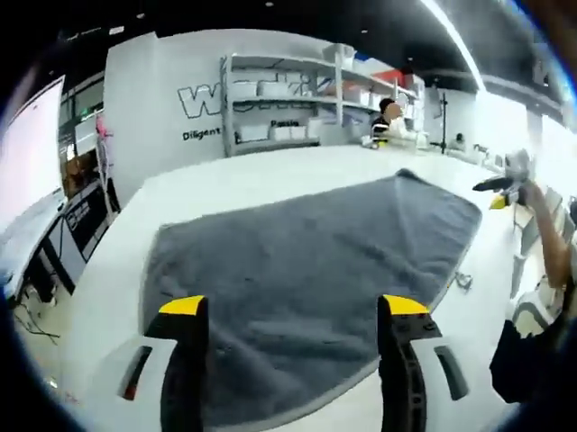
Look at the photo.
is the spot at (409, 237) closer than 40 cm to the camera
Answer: yep
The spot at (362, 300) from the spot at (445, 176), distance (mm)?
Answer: about 783 mm
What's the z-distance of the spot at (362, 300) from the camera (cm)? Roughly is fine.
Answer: about 17 cm
